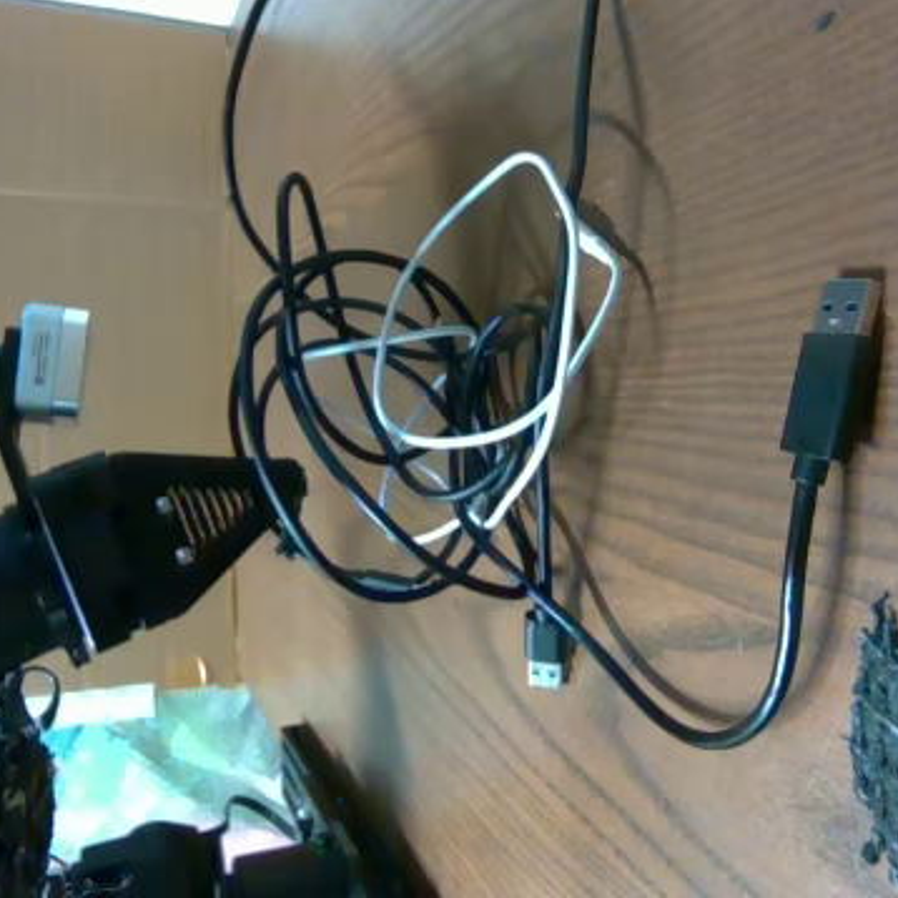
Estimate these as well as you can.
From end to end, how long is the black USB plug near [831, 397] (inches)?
1.8 inches

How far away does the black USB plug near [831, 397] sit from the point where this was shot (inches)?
6.7 inches

